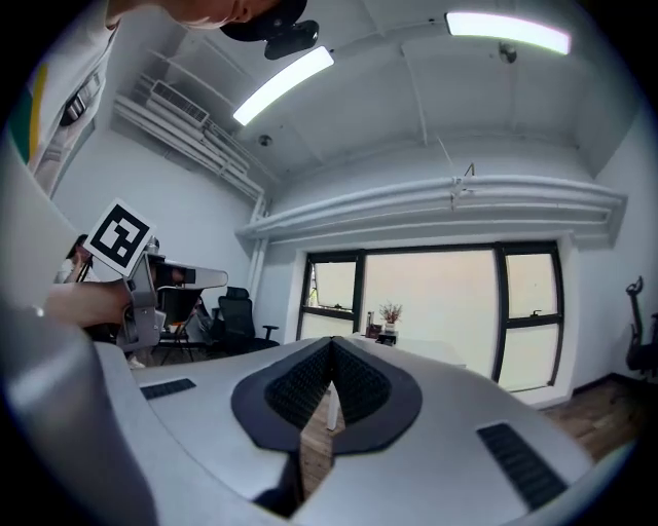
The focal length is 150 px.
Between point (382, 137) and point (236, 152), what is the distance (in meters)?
2.310

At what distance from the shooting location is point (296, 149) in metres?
2.149

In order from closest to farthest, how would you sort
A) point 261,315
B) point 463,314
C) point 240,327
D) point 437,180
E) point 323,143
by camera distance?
1. point 437,180
2. point 463,314
3. point 240,327
4. point 323,143
5. point 261,315

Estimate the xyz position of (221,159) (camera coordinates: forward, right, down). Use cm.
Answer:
(174.8, -160.1, -149.5)

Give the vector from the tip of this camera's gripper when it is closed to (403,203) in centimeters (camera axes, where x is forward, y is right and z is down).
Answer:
(121.8, 68.6, -59.4)

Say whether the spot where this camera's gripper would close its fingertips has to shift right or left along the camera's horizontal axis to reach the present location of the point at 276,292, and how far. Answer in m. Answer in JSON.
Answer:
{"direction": "left", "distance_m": 0.839}

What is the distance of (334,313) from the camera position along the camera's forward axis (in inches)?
79.98

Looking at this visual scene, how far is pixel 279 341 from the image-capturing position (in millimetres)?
2015

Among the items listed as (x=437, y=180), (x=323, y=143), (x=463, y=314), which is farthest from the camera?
(x=323, y=143)

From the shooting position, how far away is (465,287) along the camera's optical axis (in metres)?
1.384

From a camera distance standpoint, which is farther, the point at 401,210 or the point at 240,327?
the point at 240,327

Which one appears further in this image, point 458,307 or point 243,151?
point 243,151

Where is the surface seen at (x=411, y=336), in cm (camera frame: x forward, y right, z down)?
(153.9, 91.4, 84.9)

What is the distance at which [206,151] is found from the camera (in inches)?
62.60

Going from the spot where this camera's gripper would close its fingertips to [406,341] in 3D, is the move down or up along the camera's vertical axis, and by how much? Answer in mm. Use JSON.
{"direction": "down", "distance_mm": 656}

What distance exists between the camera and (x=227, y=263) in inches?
89.59

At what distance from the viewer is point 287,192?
2.641m

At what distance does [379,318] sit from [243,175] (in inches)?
113.13

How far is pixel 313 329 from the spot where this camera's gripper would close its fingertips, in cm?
229.0

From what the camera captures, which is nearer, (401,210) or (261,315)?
(401,210)

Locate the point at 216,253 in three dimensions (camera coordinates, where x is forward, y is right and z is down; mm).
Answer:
(2126, -1811, -132)

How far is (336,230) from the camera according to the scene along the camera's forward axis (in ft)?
6.658

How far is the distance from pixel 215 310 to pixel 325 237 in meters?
2.018

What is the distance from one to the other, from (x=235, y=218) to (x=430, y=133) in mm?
3257

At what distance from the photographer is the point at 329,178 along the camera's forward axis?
220.4 centimetres

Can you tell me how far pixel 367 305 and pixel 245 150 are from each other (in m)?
2.979

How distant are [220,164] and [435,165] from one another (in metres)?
2.900
